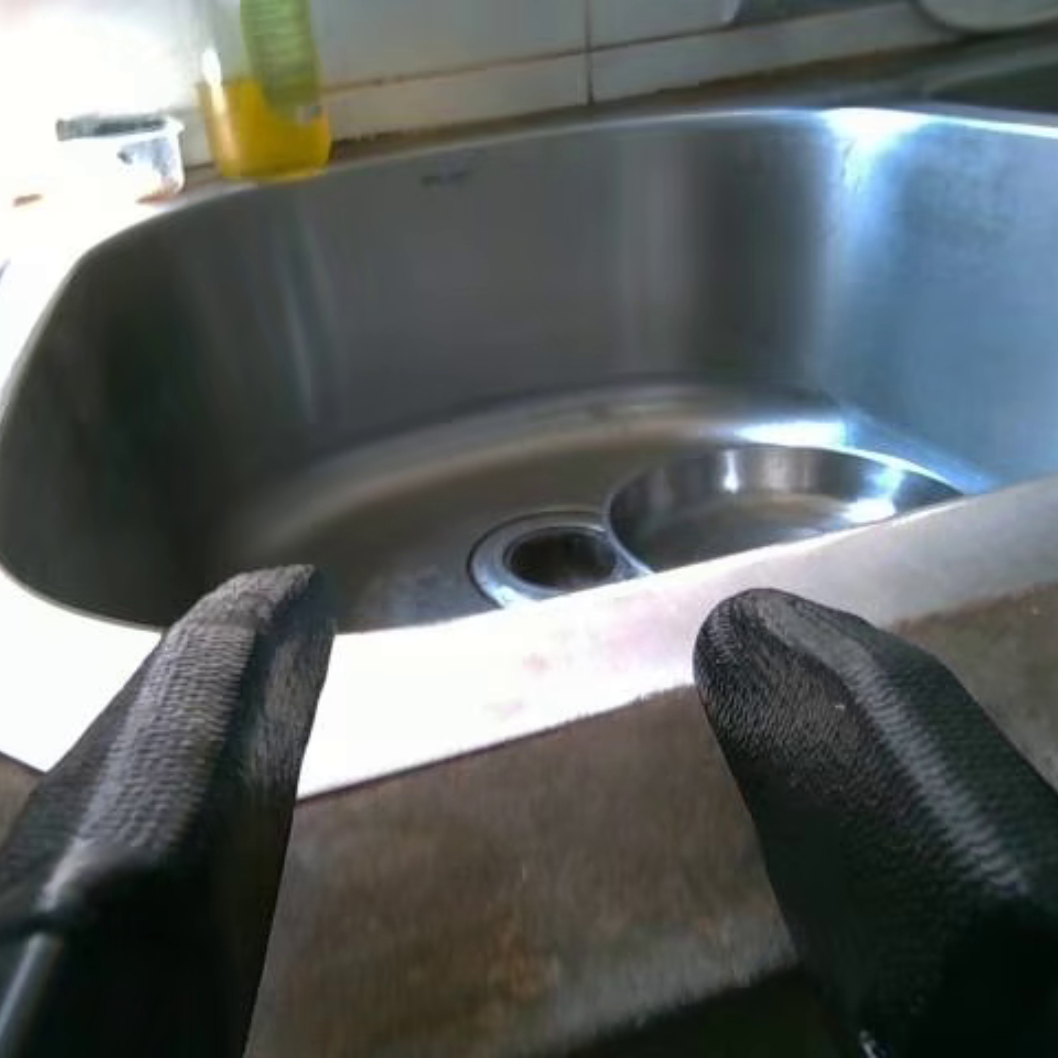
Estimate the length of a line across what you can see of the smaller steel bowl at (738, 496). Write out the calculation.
Physical span ~ 16.7 cm
Endpoints: (609, 525), (900, 461)
Span in pixels = sqrt((900 - 609)**2 + (525 - 461)**2) = 298 px
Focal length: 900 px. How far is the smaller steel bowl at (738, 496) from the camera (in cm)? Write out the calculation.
Depth = focal length * physical span / span in pixels = 900 * 16.7 / 298 = 50.4 cm
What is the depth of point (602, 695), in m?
0.12
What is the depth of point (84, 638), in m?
0.15
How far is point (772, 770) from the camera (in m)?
0.09
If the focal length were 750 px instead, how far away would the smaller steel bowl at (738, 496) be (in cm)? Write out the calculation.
Depth = focal length * physical span / span in pixels = 750 * 16.7 / 298 = 42.0 cm
